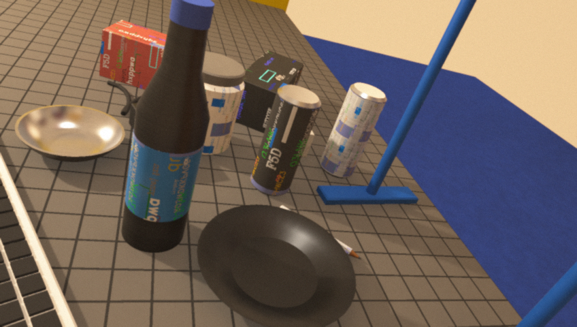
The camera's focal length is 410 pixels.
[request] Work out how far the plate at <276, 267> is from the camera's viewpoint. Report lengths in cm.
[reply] 42.1
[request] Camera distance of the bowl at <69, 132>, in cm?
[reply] 50.3
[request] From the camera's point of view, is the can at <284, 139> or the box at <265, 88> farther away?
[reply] box
